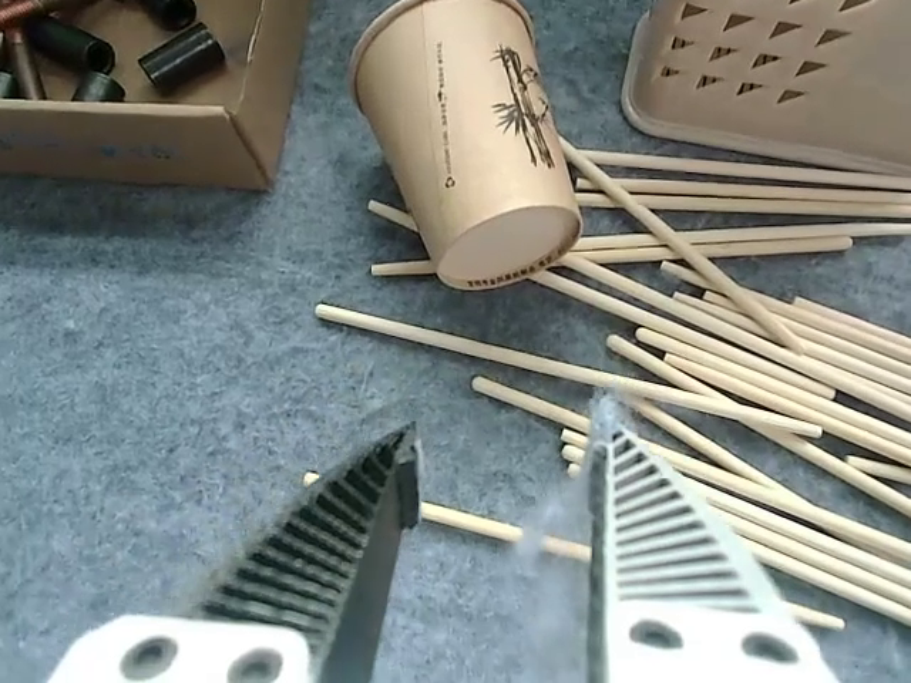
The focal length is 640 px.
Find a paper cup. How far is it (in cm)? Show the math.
Position in the image: (447, 88)
Endpoints: (388, 159), (552, 117)
Size in the image = sqrt((552 - 388)^2 + (159 - 117)^2) = 169 px
Physical size ≈ 5.8 cm
Depth = focal length * physical size / size in the image = 640 * 5.8 / 169 = 22.0 cm
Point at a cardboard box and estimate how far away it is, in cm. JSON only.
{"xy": [217, 134], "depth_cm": 24.1}
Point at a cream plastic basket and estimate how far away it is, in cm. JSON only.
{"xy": [786, 78], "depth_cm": 23.7}
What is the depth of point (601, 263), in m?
0.259
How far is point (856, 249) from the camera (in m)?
0.254
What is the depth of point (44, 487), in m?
0.244
